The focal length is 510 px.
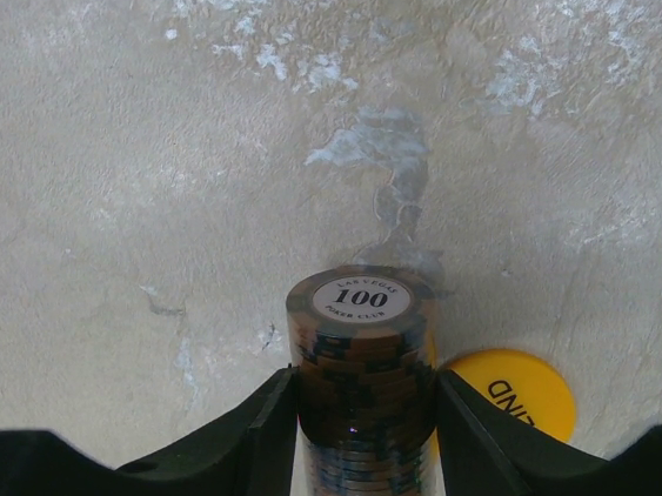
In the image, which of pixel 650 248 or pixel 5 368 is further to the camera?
pixel 5 368

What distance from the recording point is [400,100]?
0.446ft

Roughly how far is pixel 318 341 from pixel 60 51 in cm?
10.9

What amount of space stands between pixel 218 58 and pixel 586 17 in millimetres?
95

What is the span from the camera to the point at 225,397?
0.599 ft

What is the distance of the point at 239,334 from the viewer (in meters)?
0.172

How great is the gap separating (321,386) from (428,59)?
0.285 feet

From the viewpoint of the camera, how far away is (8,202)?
0.555ft

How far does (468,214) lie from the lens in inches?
5.64

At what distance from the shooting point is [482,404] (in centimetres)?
10.4

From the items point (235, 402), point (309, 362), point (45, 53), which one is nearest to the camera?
point (309, 362)

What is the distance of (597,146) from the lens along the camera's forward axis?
13.0 cm

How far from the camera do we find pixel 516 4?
0.401 feet

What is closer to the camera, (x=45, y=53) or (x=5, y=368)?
(x=45, y=53)

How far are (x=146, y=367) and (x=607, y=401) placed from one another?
0.156m

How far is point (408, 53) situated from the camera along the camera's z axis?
0.431 ft

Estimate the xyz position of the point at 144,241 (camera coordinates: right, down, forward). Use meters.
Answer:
(-0.058, -0.002, 0.166)

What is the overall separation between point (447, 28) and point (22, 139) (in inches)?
5.03

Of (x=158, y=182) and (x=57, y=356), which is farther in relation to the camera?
(x=57, y=356)

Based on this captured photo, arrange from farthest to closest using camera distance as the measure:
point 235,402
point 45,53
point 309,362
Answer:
1. point 235,402
2. point 45,53
3. point 309,362

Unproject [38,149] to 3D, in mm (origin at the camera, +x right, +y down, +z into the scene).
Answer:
(-87, -29, 160)

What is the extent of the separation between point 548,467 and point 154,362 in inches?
6.47

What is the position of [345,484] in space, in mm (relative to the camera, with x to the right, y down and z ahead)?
(4, 60, 130)
